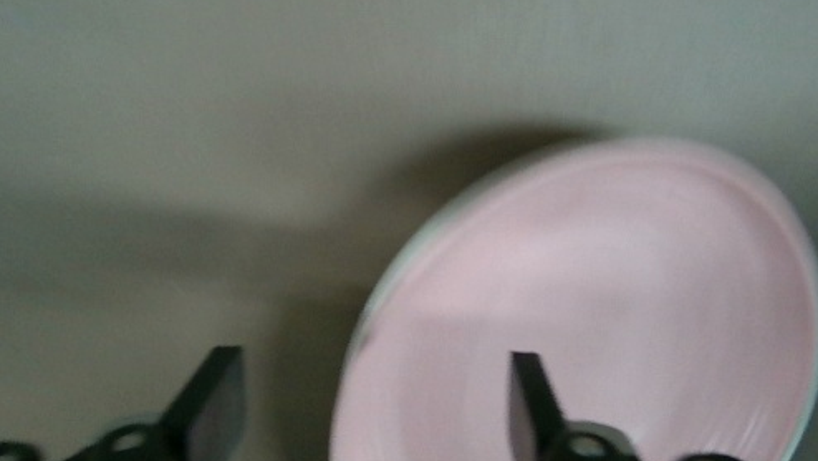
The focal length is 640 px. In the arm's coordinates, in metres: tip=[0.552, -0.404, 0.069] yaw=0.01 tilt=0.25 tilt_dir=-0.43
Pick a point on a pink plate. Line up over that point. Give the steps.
Pink plate: pixel (626, 315)
Where the gripper would land: (355, 335)
Gap right in the picture: about 0.103 m
Gap up in the picture: about -0.013 m, ignoring height (the point only appears above the landing spot because of the viewpoint)
Picture right, in the arm's axes = (cos(yaw), sin(yaw)) = (cos(0.01), sin(0.01)) = (1.000, 0.010)
Picture up, in the arm's axes = (-sin(yaw), cos(yaw)) = (-0.010, 1.000)
Move = gap right * picture right + gap up * picture up = 0.103 * (1.000, 0.010) + (-0.013) * (-0.010, 1.000) = (0.103, -0.012) m
New position = tip + move = (0.552, -0.404) + (0.103, -0.012) = (0.655, -0.416) m
Length of the move = sqrt(0.103^2 + (-0.012)^2) = 0.104 m
Lined up before the move (within 0.02 m)? 0.104 >= 0.02, so no
